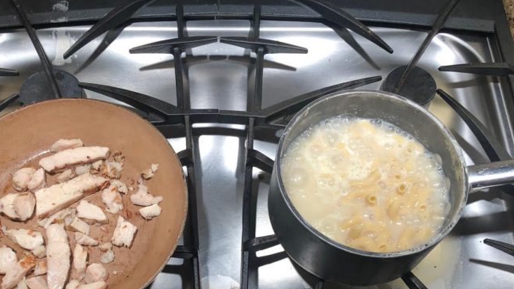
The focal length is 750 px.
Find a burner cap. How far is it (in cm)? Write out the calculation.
Location: (44, 90)
Endpoints: (20, 91), (78, 84)
Span in the image = √((78 − 20)² + (91 − 84)²) = 58 px
True span ≈ 7.1 cm
Distance = focal length × true span ÷ span in the image = 750 × 7.1 ÷ 58 = 91.8 cm
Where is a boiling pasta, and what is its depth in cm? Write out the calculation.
Location: (367, 184)
Endpoints: (284, 153), (446, 214)
Span in the image = √((446 − 284)² + (214 − 153)²) = 173 px
True span ≈ 18.8 cm
Distance = focal length × true span ÷ span in the image = 750 × 18.8 ÷ 173 = 81.5 cm
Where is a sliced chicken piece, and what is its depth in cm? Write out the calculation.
Location: (73, 157)
Endpoints: (39, 165), (108, 150)
Span in the image = √((108 − 39)² + (165 − 150)²) = 71 px
True span ≈ 8.0 cm
Distance = focal length × true span ÷ span in the image = 750 × 8.0 ÷ 71 = 84.5 cm
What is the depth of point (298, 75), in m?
0.953
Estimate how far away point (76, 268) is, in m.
0.819
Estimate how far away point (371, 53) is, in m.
0.961
